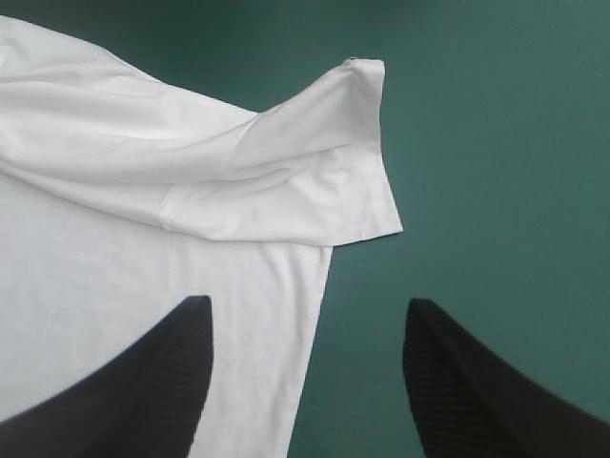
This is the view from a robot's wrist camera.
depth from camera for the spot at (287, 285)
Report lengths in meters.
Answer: Its depth is about 0.375 meters.
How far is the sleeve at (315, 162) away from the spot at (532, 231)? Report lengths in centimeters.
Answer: Estimated: 19.3 centimeters.
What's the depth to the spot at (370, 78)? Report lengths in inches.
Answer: It's roughly 14.1 inches from the lens.
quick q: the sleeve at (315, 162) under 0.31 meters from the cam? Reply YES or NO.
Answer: NO
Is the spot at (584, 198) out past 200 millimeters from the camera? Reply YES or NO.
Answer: YES
